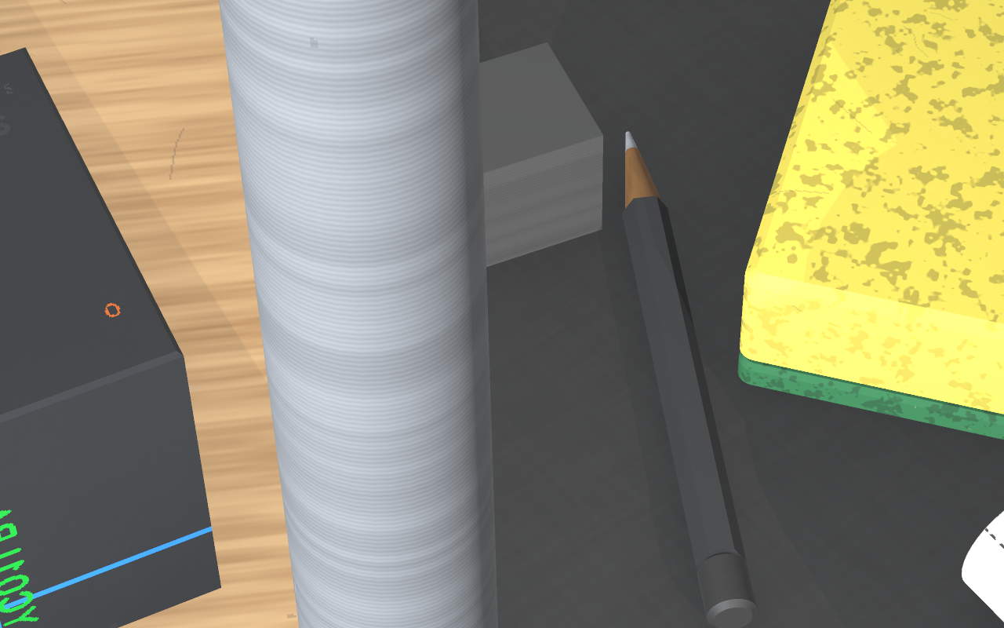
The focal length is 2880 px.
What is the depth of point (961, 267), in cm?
49.4
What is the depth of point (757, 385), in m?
0.514
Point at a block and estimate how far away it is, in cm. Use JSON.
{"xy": [536, 155], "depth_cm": 51.7}
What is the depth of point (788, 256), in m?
0.496
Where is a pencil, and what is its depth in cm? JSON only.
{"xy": [685, 402], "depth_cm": 50.3}
